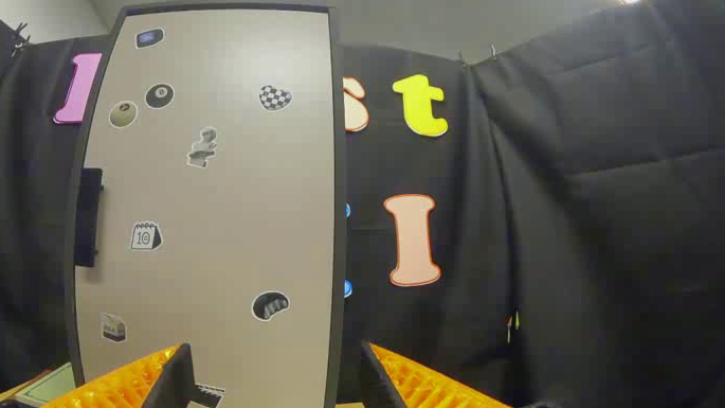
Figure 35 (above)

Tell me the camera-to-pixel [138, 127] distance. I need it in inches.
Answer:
14.9 in
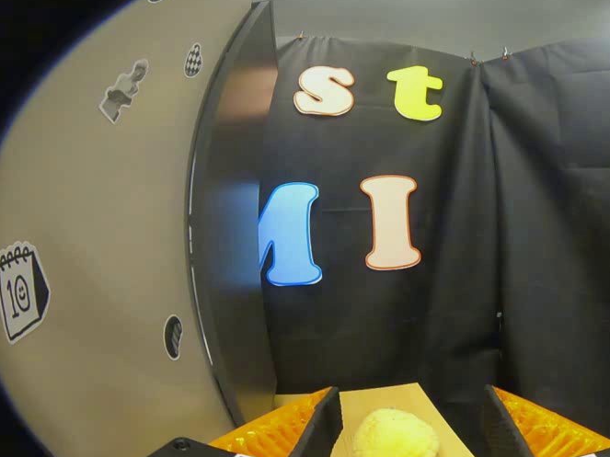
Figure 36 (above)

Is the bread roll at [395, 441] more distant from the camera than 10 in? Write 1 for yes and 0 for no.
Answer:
1
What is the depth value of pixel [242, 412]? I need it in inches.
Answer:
11.3 in
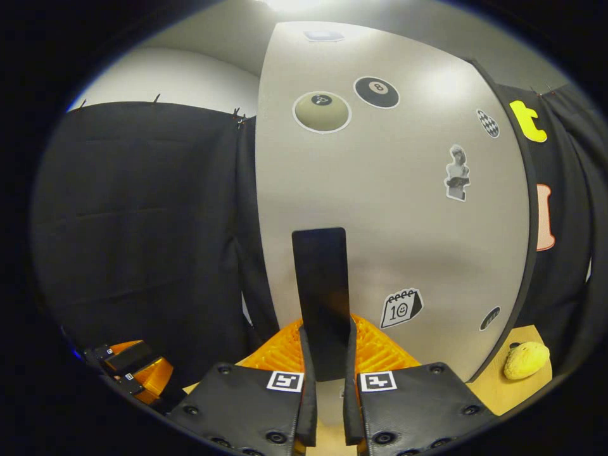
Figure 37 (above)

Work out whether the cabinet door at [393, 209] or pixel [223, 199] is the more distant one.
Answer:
Pixel [223, 199]
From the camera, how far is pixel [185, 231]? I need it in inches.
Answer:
16.3 in
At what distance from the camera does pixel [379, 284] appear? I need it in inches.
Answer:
5.6 in
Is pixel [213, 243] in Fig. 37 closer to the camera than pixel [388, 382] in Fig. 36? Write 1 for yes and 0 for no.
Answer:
1
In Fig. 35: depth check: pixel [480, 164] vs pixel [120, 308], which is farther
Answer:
Pixel [480, 164]
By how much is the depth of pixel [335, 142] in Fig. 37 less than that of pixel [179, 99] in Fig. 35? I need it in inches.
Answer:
10.3 in
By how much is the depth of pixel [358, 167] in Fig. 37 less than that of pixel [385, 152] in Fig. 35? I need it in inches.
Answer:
36.2 in
